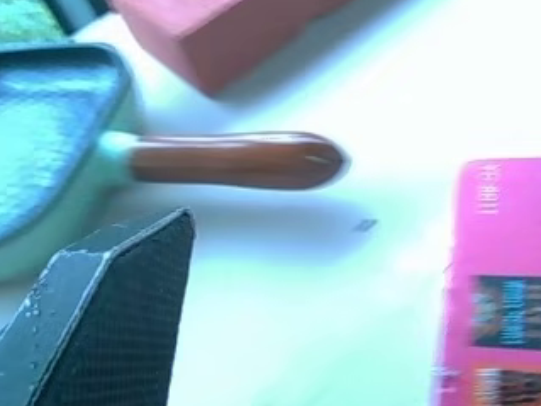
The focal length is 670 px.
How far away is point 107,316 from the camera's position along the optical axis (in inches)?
2.92

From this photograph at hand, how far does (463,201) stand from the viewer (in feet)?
0.808

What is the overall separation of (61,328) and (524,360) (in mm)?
164

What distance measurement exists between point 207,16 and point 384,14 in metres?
0.115

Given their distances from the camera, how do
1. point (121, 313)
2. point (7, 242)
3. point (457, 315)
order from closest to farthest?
point (121, 313)
point (457, 315)
point (7, 242)

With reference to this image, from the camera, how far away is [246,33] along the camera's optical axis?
1.368ft

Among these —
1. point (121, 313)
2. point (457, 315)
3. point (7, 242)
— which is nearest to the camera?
point (121, 313)

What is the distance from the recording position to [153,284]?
8.6 centimetres

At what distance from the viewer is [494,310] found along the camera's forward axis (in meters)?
0.211

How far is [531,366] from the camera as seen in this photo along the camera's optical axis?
0.637 feet

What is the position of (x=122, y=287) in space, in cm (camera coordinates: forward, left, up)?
(7.8, 1.6, -0.9)

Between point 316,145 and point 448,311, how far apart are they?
11.3cm

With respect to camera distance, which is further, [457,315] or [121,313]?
[457,315]

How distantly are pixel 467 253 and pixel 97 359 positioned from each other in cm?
18.0

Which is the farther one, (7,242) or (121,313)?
(7,242)

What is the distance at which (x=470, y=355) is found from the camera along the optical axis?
203 mm

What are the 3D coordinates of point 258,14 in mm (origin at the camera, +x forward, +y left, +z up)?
(414, 7, 116)

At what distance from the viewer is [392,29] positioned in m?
0.415

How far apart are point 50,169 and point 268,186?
0.450ft

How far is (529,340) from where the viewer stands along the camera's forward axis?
0.200 meters

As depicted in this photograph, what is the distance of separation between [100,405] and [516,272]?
17.6cm

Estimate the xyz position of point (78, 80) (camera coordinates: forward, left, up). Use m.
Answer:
(0.436, 0.119, 0.077)

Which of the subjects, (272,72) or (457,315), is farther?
(272,72)
